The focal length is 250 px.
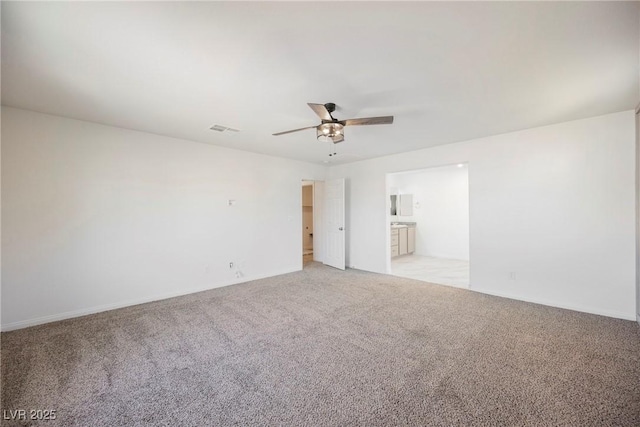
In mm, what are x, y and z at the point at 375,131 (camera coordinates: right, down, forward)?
(860, -1271, 3879)

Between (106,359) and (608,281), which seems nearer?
(106,359)

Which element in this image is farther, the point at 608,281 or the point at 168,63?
the point at 608,281

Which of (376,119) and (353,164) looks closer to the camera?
(376,119)

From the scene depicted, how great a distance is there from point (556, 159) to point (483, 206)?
112 cm

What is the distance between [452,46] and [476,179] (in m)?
3.04

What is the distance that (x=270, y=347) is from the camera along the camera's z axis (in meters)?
2.59

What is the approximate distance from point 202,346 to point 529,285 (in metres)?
4.63

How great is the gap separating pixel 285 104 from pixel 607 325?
4.66 metres

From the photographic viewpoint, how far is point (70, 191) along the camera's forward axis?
3369 millimetres

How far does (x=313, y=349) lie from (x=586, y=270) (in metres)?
3.87

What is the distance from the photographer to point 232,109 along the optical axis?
10.0ft

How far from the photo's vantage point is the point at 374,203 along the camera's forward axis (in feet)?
19.3

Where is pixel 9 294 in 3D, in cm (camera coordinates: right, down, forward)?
(-373, 97, 300)

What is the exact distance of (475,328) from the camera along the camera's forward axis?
2.97 m

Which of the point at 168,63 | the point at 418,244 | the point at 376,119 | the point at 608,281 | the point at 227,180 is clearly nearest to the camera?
the point at 168,63

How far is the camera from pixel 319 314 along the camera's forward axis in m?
3.41

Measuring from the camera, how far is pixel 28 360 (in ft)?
7.82

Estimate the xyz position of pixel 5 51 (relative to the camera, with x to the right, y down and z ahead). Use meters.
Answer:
(-2.45, -1.26, 1.95)

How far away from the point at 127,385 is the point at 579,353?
4.11m

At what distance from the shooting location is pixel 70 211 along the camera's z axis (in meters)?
3.37

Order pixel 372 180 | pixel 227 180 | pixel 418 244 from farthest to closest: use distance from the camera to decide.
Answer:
pixel 418 244 > pixel 372 180 > pixel 227 180

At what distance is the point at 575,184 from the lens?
11.5ft
